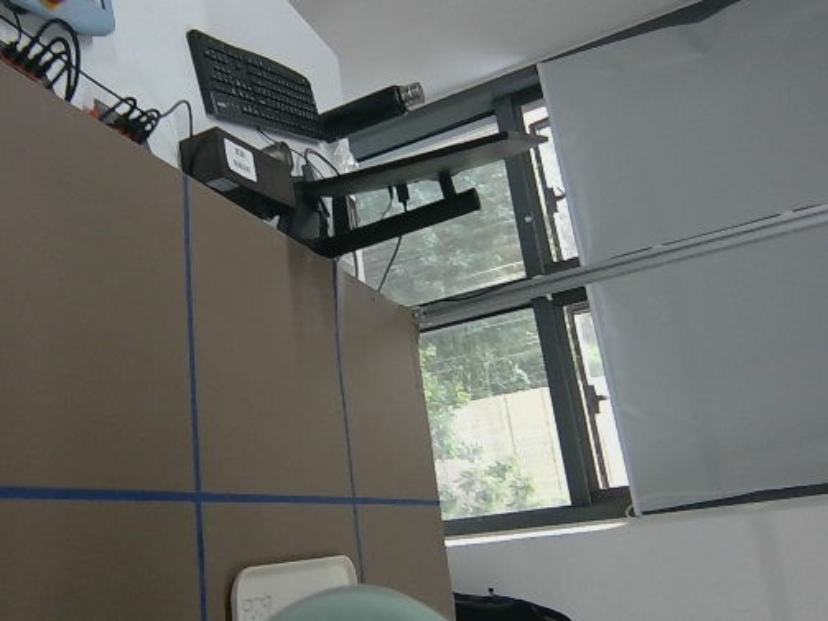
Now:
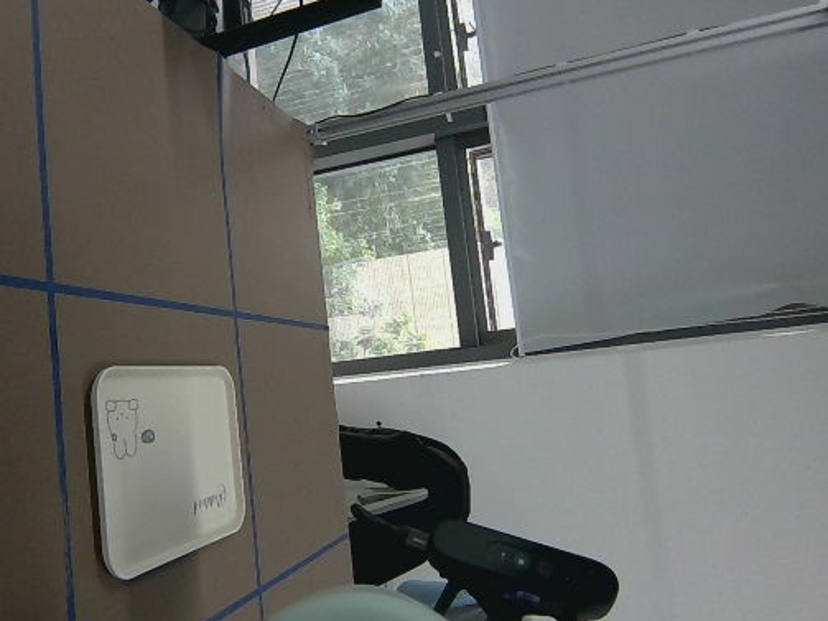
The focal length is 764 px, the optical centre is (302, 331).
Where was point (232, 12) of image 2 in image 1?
[341, 214]
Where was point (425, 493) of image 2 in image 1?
out of view
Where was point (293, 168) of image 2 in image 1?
[401, 352]
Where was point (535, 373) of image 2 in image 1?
[655, 534]
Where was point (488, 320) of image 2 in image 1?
[598, 476]
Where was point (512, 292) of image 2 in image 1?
[623, 448]
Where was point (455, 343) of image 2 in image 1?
[565, 499]
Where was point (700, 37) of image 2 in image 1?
[795, 217]
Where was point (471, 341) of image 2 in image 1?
[582, 499]
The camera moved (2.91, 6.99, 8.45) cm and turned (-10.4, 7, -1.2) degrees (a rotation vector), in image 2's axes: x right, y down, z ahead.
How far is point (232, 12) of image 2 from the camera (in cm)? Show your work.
Same point in image 1: (341, 214)
Lens distortion: small
With the camera's turn undone = (341, 214) rotated by (10.4, -7, 1.2) degrees = (251, 66)
Shift in y = 66 - 12 = 54 px
Pixels from centre = 66 - 331 = -265 px
Depth = (focal length * move down - pixels from centre * move ahead) / shift = (764 * 6.99 - (-265) * 8.45) / 54 = (5340.36 - (-2239.25)) / 54 = 7579.61 / 54 = 140.4 cm
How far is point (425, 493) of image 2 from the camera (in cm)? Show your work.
Same point in image 1: out of view, so can't triangulate
Depth by eye: about 207.9 cm
